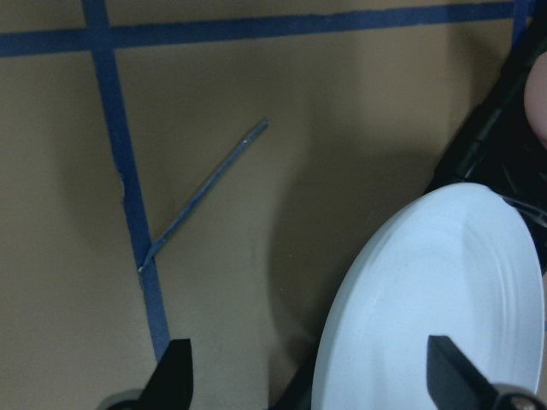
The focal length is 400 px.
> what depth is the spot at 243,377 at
Around 0.233 m
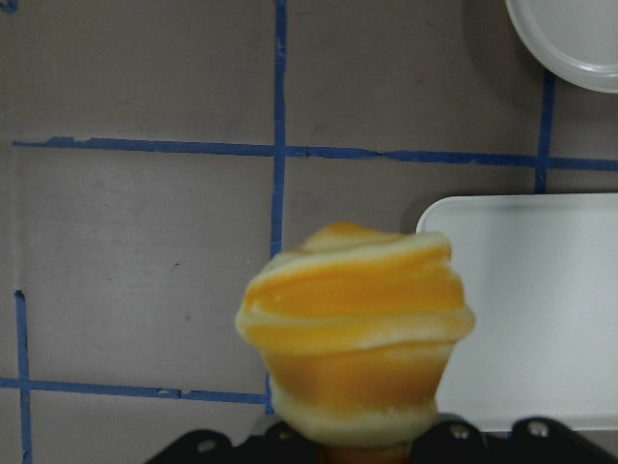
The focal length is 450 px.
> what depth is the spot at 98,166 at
Around 0.414 m
